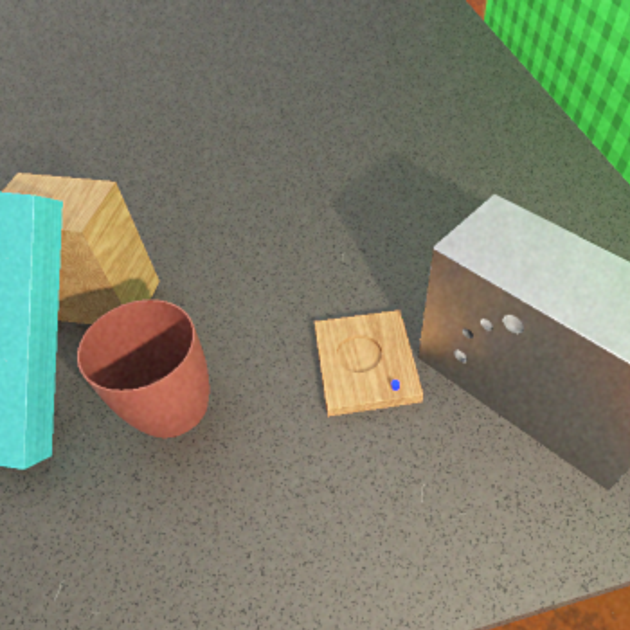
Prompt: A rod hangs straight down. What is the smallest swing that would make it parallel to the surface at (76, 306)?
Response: 0°

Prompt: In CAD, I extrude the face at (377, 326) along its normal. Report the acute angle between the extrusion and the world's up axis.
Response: 0°

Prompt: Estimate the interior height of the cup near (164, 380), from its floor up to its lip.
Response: 77 millimeters

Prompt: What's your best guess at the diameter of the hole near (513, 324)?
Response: 14 millimeters

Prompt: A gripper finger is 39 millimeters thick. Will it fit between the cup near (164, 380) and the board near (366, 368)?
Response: Yes

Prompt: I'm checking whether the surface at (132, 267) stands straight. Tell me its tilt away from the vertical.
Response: 0°

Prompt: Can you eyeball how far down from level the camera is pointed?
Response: 51°

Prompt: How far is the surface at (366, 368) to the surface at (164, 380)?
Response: 155 millimeters

